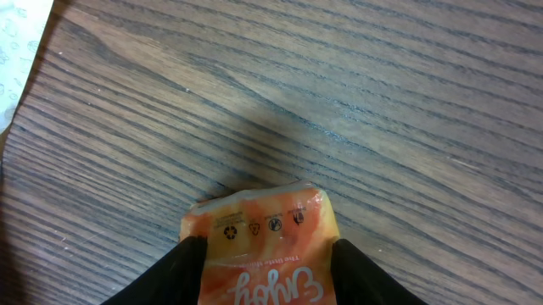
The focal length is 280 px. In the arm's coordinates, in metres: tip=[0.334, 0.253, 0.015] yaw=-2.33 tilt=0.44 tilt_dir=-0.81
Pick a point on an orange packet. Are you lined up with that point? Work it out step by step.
Orange packet: at (268, 228)
Spot straight below the gripper: (268, 252)
Offset right in the picture ≈ 0.000 m
Offset up in the picture ≈ 0.009 m
Picture right, in the arm's axes = (cos(yaw), sin(yaw)) = (cos(-2.33), sin(-2.33)) = (-0.688, -0.725)
Picture up, in the arm's axes = (-sin(yaw), cos(yaw)) = (0.725, -0.688)
Move = offset right × picture right + offset up × picture up = 0.000 × (-0.688, -0.725) + 0.009 × (0.725, -0.688) = (0.007, -0.006) m
New position = tip + move = (0.334, 0.253) + (0.007, -0.006) = (0.341, 0.247) m
Distance to move = √(0.007² + (-0.006)²) = 0.009 m
Lined up (within 0.02 m)? 0.009 < 0.02, so yes
